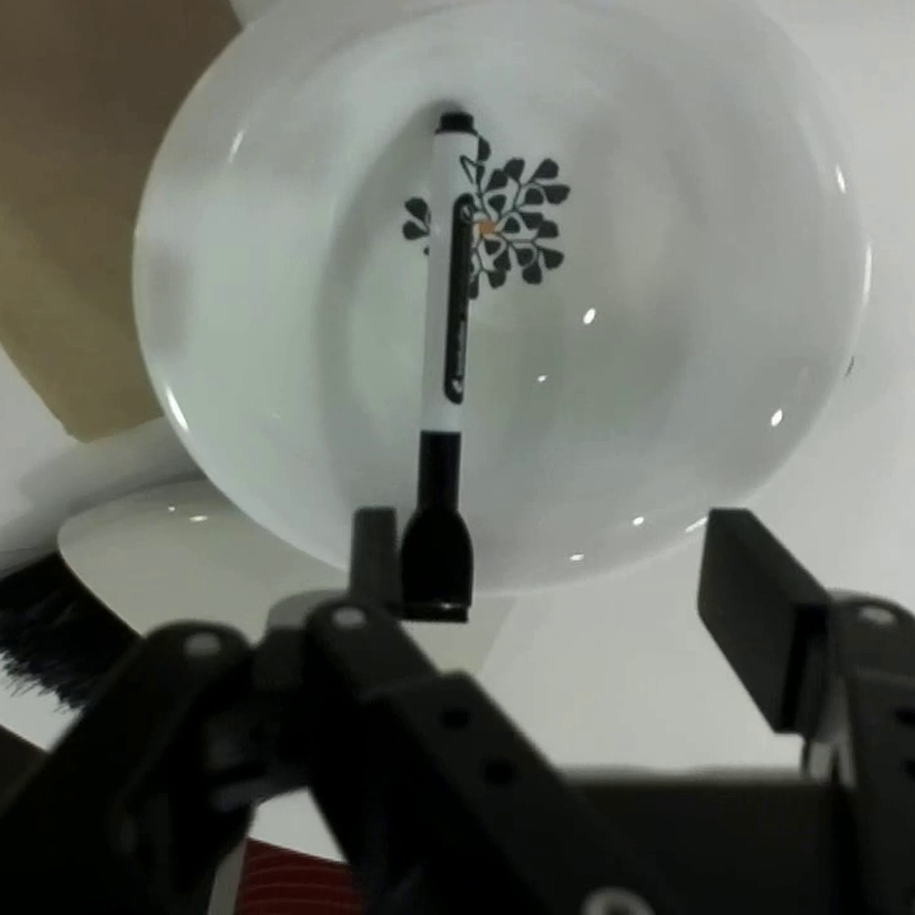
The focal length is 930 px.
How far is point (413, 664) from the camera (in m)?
0.111
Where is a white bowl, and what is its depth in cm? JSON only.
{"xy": [656, 360], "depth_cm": 23.7}
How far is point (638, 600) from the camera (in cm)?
31.4
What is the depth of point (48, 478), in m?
0.295
